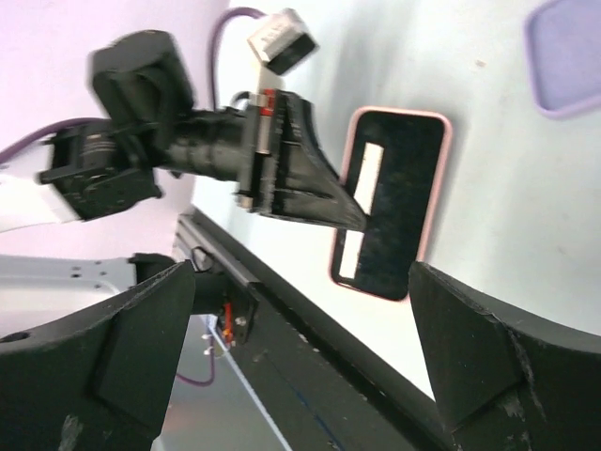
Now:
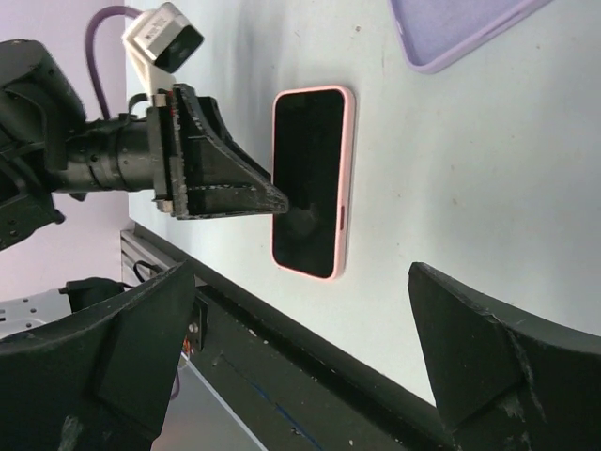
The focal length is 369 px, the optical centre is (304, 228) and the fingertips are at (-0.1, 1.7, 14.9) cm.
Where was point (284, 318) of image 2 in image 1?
[339, 329]
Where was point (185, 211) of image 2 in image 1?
[267, 209]
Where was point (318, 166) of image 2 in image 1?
[407, 190]
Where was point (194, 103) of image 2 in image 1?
[298, 112]
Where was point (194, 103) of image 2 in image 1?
[298, 112]
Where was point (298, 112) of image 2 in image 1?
[386, 130]
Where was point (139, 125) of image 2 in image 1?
[240, 120]
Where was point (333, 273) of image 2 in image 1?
[404, 298]
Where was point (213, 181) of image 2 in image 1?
[297, 186]
